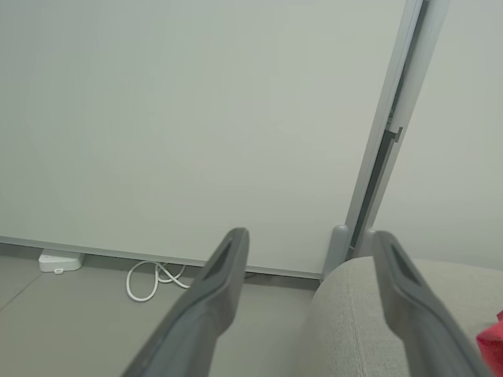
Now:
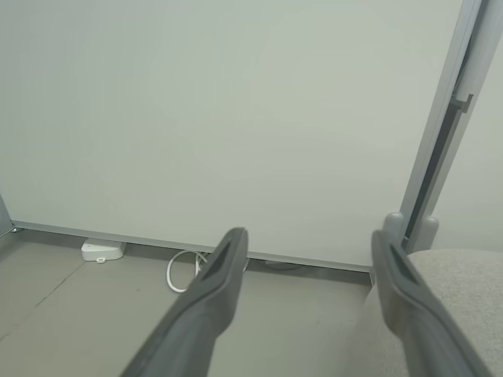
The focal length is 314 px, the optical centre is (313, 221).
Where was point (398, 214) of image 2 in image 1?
[344, 227]
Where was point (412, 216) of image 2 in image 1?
[356, 228]
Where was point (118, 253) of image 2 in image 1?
[77, 264]
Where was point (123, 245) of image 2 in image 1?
[81, 256]
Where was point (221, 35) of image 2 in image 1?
[185, 67]
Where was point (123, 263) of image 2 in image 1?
[81, 274]
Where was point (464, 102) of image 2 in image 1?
[396, 133]
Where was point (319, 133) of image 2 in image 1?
[273, 155]
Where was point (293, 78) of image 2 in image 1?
[249, 107]
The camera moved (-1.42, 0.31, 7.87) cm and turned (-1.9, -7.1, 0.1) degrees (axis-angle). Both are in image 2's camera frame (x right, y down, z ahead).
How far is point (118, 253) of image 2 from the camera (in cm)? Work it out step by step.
In image 1: (77, 264)
Lens distortion: too large to triangulate
Depth by eye ≈ 79.6 cm
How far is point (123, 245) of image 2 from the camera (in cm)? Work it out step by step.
In image 1: (81, 256)
Lens distortion: too large to triangulate
Depth by eye ≈ 81.3 cm
